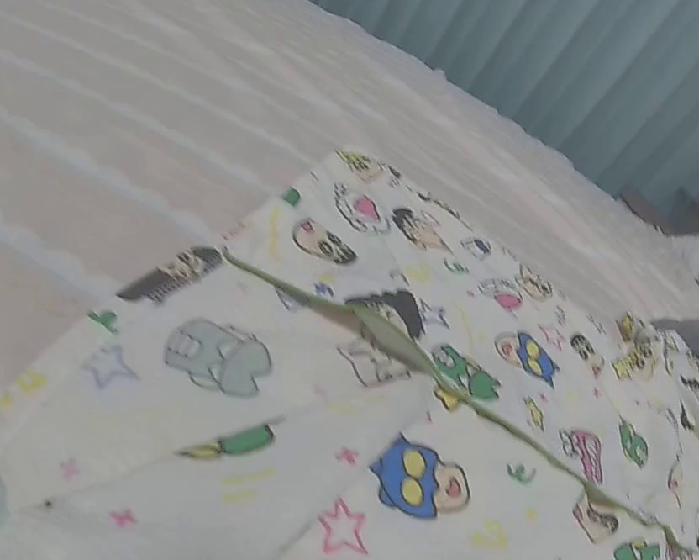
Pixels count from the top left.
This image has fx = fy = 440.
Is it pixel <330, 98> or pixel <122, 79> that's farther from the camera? Pixel <330, 98>
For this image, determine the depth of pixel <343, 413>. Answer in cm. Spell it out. Nineteen centimetres
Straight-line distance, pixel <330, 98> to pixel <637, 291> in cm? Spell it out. Fifty-three centimetres
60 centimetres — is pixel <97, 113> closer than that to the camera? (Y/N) Y
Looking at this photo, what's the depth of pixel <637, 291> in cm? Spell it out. Sixty centimetres
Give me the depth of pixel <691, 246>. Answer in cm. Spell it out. One hundred nine centimetres
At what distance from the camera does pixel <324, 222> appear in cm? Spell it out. Thirty-one centimetres
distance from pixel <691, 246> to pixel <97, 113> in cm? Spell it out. One hundred forty-four centimetres
